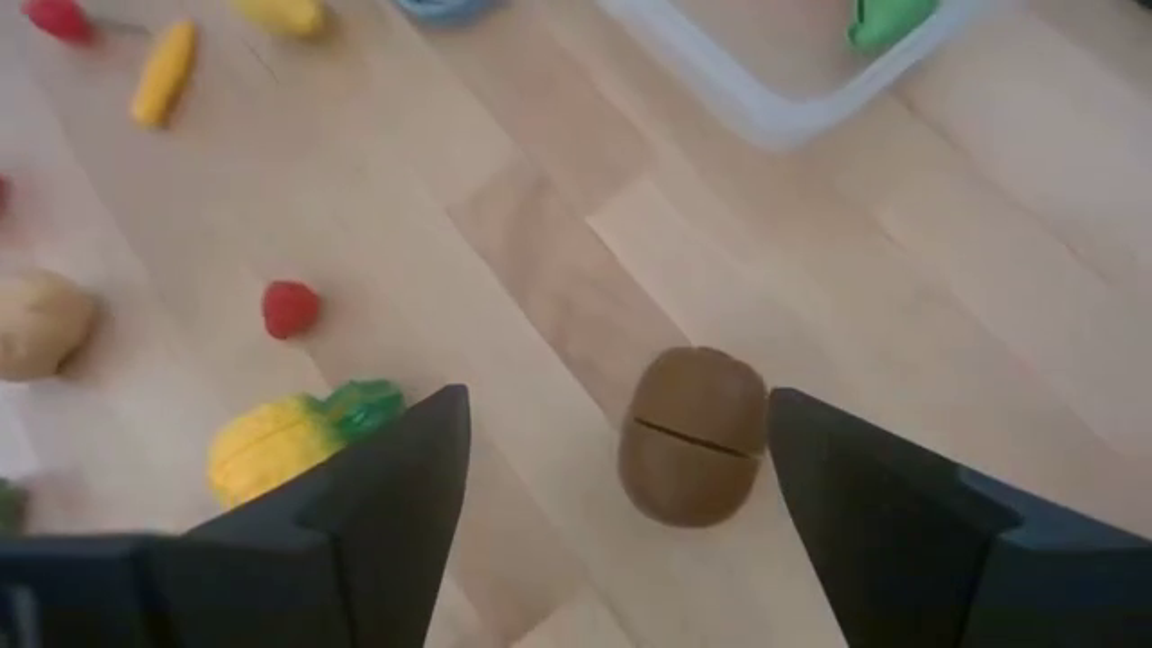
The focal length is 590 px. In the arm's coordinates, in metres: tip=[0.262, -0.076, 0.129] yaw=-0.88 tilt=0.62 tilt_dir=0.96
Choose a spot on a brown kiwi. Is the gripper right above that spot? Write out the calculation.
Brown kiwi: pixel (693, 434)
Going straight down, the gripper lands at: (657, 441)
Offset right in the image ≈ 0.012 m
Offset up in the image ≈ 0.002 m
Image right, in the arm's axes = (cos(yaw), sin(yaw)) = (cos(-0.88), sin(-0.88)) = (0.637, -0.771)
Image up, in the arm's axes = (-sin(yaw), cos(yaw)) = (0.771, 0.637)
Move = offset right × image right + offset up × image up = 0.012 × (0.637, -0.771) + 0.002 × (0.771, 0.637) = (0.009, -0.008) m
Target = tip + move = (0.262, -0.076) + (0.009, -0.008) = (0.271, -0.084) m
Distance to move = √(0.009² + (-0.008)²) = 0.012 m
Lined up (within 0.02 m)? 0.012 < 0.02, so yes
